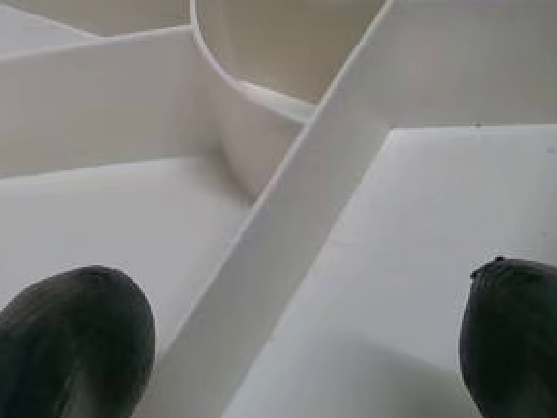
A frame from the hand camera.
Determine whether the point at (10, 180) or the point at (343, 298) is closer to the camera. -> It looks like the point at (343, 298) is nearer.
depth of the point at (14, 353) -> Somewhere near 0.071 m.
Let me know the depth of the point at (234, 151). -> I'd say 0.165 m.
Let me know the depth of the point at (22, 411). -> 0.065 m.
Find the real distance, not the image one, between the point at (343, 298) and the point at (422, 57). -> About 0.053 m.
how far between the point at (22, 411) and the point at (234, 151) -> Straight line: 0.105 m.
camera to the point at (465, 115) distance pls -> Depth: 0.165 m.
